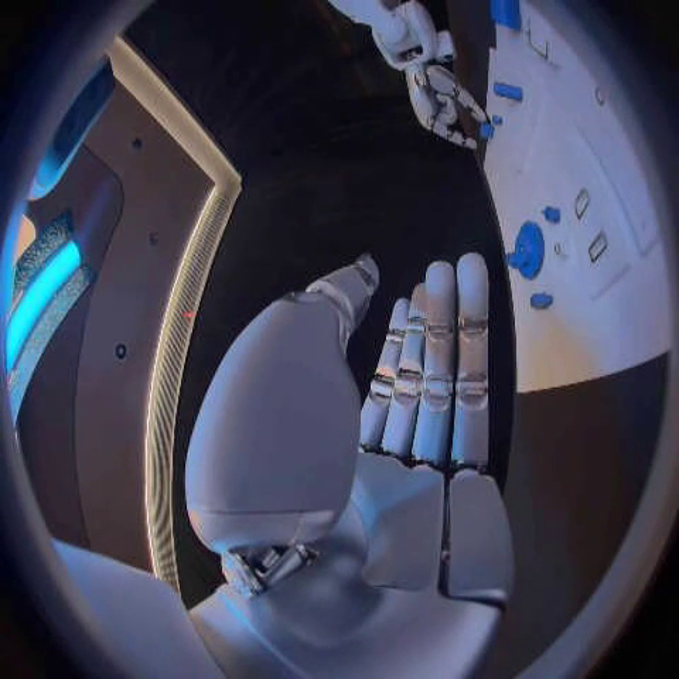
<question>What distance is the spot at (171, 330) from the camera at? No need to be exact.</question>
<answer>90 cm.</answer>
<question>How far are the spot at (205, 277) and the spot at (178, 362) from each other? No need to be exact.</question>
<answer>48 cm.</answer>
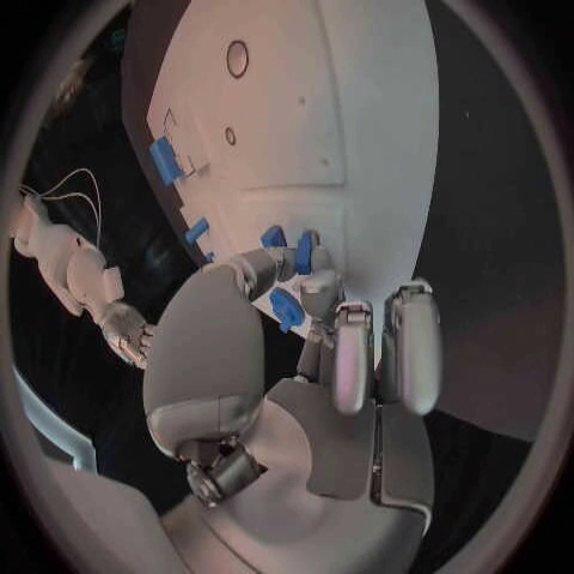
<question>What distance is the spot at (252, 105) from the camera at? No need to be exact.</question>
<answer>9 cm.</answer>
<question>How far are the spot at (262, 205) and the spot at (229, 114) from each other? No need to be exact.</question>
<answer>7 cm.</answer>
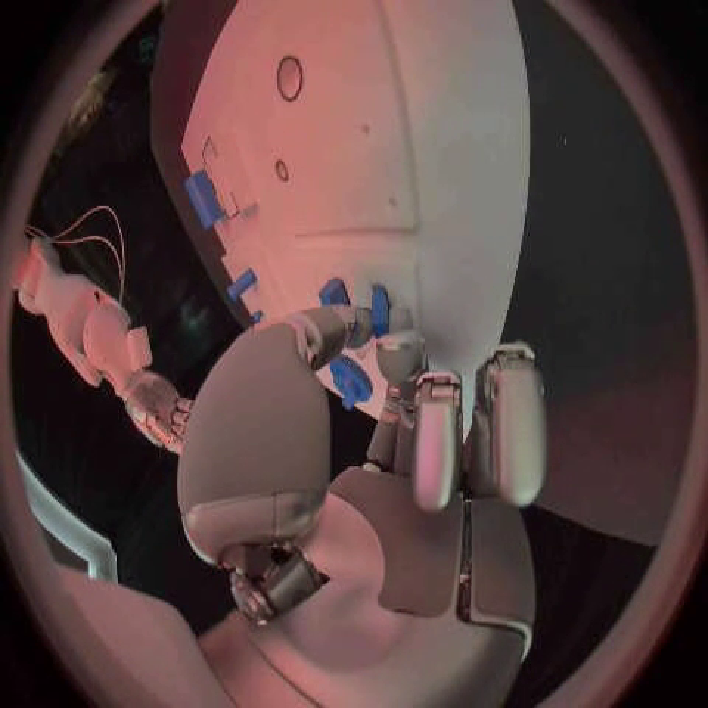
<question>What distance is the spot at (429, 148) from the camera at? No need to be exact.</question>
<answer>7 cm.</answer>
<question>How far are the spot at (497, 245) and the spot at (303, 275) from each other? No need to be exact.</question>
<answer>16 cm.</answer>
